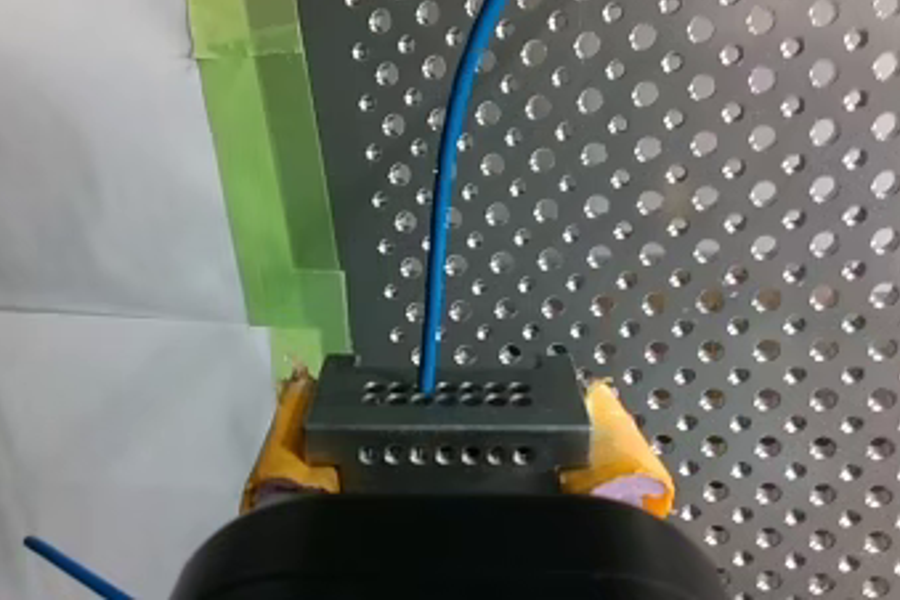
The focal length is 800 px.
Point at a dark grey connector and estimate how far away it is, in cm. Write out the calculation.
Position in the image: (447, 412)
Opposite edges: (306, 424), (588, 424)
Apparent span = 588 - 306 = 282 px
Actual span ≈ 4.0 cm
Distance = focal length * actual span / apparent span = 800 * 4.0 / 282 = 11.3 cm
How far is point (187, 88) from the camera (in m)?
0.352
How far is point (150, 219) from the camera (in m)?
0.376
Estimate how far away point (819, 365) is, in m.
0.306
